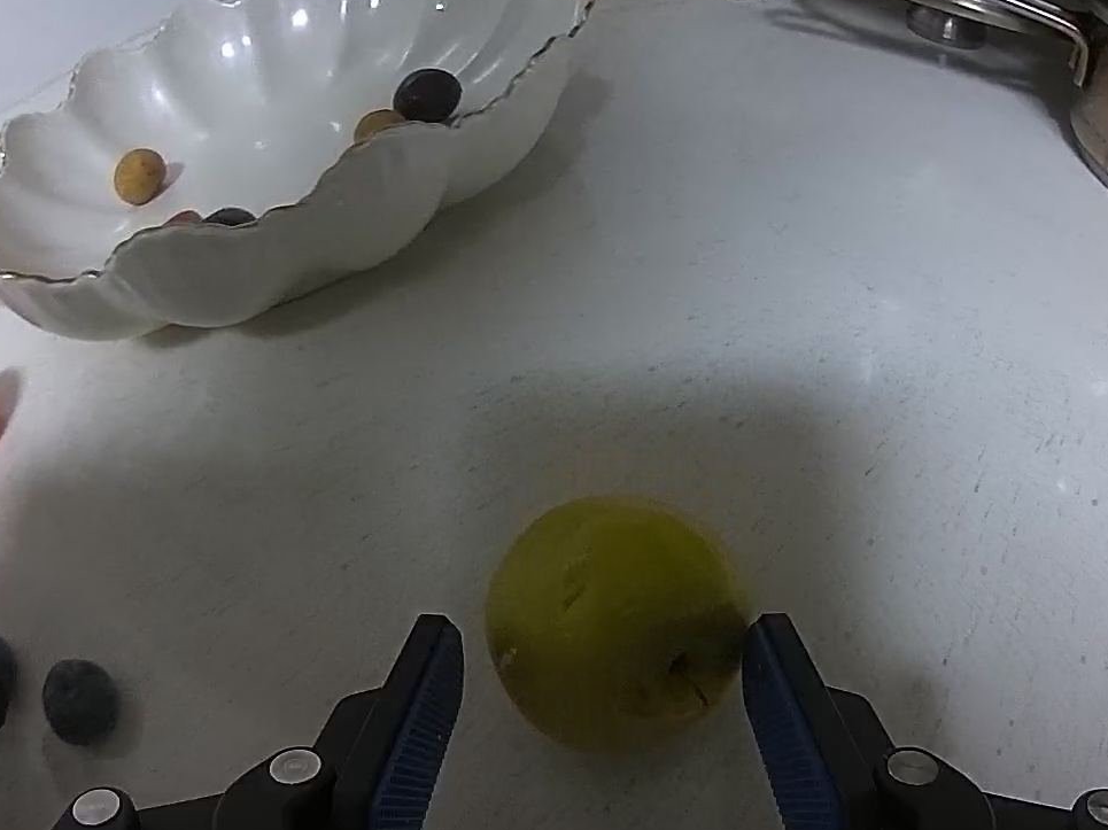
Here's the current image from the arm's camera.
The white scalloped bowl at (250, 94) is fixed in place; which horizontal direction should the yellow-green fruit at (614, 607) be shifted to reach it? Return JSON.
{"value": "left"}
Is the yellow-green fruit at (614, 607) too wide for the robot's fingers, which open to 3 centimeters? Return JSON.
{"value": true}
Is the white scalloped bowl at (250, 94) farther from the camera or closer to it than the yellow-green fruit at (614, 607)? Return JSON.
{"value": "farther"}
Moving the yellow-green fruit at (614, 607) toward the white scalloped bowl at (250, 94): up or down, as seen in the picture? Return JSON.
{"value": "up"}
